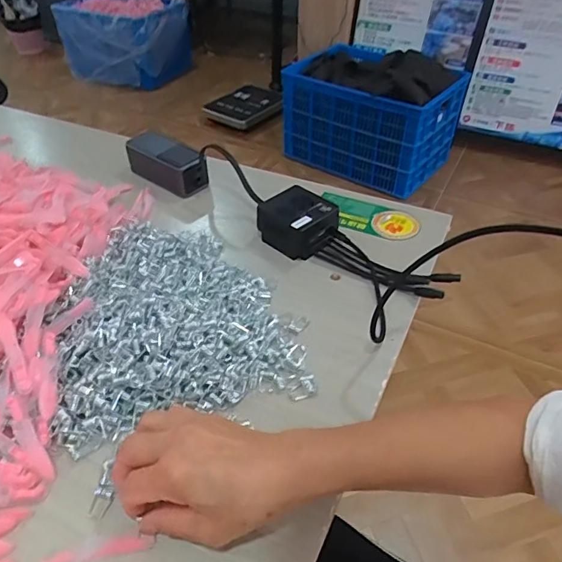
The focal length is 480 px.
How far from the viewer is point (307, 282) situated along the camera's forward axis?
21.63 inches

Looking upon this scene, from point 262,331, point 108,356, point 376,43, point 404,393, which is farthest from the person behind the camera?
point 376,43

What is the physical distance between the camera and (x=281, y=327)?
0.489 metres

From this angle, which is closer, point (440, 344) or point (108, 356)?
point (108, 356)

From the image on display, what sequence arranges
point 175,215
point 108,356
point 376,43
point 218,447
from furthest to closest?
1. point 376,43
2. point 175,215
3. point 108,356
4. point 218,447

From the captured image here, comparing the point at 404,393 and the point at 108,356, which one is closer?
the point at 108,356

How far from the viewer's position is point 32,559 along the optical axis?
0.340 meters

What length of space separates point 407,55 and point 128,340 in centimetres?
203.6

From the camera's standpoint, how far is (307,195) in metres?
0.586

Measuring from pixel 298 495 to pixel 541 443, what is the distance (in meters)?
0.173

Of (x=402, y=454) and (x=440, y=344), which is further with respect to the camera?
(x=440, y=344)

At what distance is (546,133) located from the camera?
75.13 inches

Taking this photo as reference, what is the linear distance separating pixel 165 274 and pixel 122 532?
0.829ft

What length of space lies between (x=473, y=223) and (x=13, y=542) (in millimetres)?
1857

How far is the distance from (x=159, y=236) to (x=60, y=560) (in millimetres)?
350

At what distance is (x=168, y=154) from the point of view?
0.662 metres

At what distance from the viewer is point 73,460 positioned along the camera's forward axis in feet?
1.283

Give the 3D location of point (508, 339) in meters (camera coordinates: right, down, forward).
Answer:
(0.670, 0.172, 1.417)

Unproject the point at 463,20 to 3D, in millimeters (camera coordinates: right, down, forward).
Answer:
(706, -1010, 1867)

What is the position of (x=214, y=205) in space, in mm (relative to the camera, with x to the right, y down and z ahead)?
(-92, -104, 663)

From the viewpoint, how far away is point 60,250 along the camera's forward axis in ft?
1.588

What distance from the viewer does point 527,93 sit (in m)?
1.684

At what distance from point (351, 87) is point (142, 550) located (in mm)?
1786
